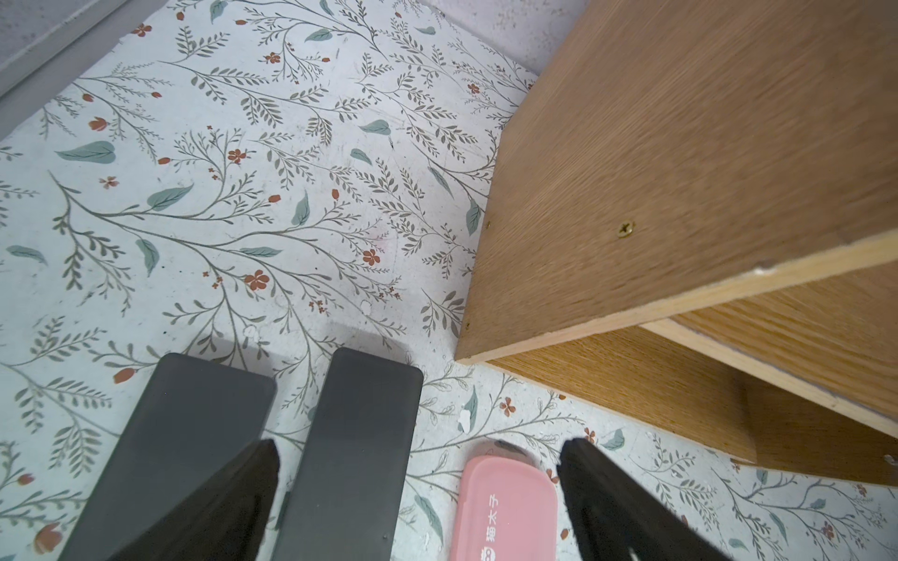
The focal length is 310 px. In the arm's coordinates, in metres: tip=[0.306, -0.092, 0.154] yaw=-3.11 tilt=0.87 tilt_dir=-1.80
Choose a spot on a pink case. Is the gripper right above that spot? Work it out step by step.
Pink case: at (506, 495)
Going straight down, the gripper lands at: (372, 429)
Offset right in the image ≈ 0.101 m
Offset up in the image ≈ -0.044 m
Image right, in the arm's axes = (cos(yaw), sin(yaw)) = (cos(-3.11), sin(-3.11)) = (-1.000, -0.032)
Image up, in the arm's axes = (-sin(yaw), cos(yaw)) = (0.032, -1.000)
Move = offset right × image right + offset up × image up = 0.101 × (-1.000, -0.032) + (-0.044) × (0.032, -1.000) = (-0.102, 0.041) m
Target = tip + move = (0.306, -0.092) + (-0.102, 0.041) = (0.204, -0.051) m
Distance to move = √((-0.102)² + 0.041²) = 0.110 m
Lined up (within 0.02 m)? 0.110 ≥ 0.02, so no
